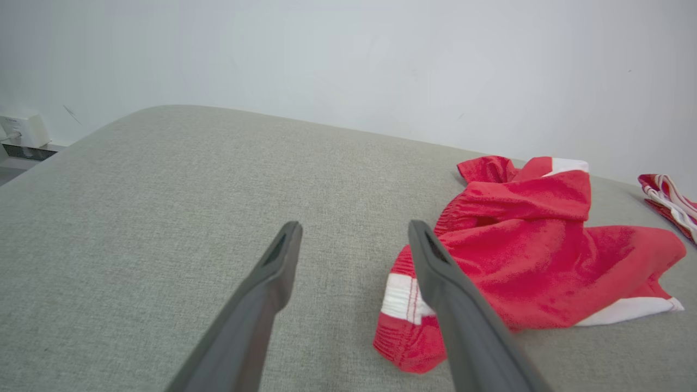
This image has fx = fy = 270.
what depth is the spot at pixel 604,322 at
Around 19.9 cm.
Which object, the spot at pixel 221,261 or the spot at pixel 188,370, has more distance to the camera?
The spot at pixel 221,261 is more distant.
Now find how far the spot at pixel 188,370 is from the spot at pixel 604,322.
It's about 28.5 cm.
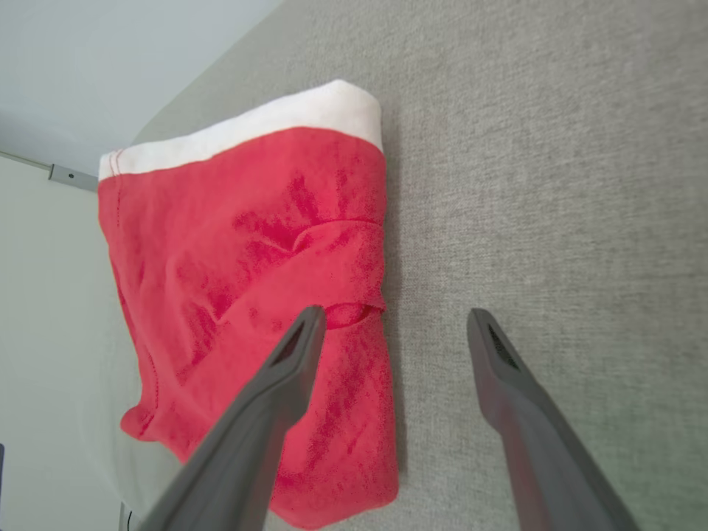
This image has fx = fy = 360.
what depth is the spot at pixel 399,144 at
Around 15.2 cm.
Which object, the spot at pixel 654,251 or the spot at pixel 307,238, has more distance to the camera?
The spot at pixel 307,238 is more distant.
Now find how far the spot at pixel 411,380 is from the spot at pixel 654,251.
It's about 8.5 cm.
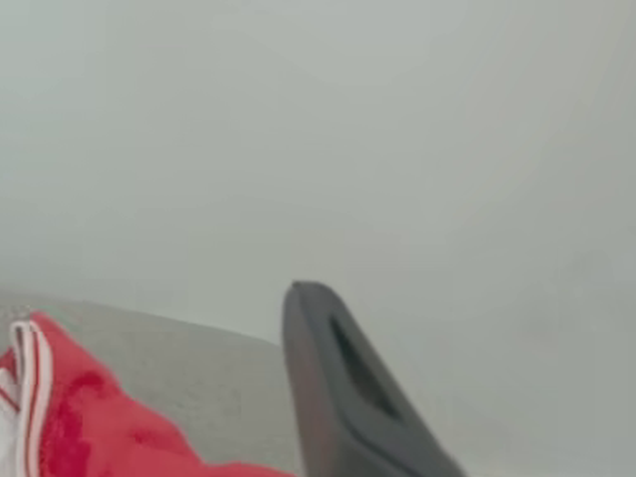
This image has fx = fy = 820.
what depth is the spot at pixel 141,367 at
Around 40.0 cm.
Which object, the spot at pixel 5,231 or the spot at pixel 47,441, has more distance to the camera?
The spot at pixel 5,231 is more distant.
Now find how far the spot at pixel 469,218 is from the spot at pixel 228,66.
It's about 26.0 cm.
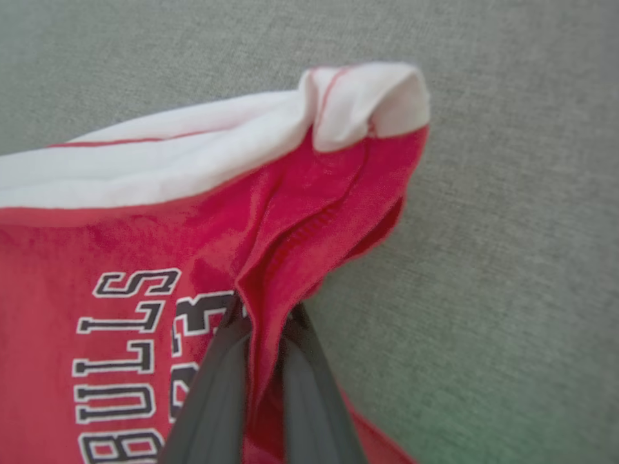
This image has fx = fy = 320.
what depth is the spot at pixel 520,261 at
Around 9.0 cm.
Now find how far the spot at pixel 93,299 is from the spot at pixel 152,260.
It's about 2.4 cm.
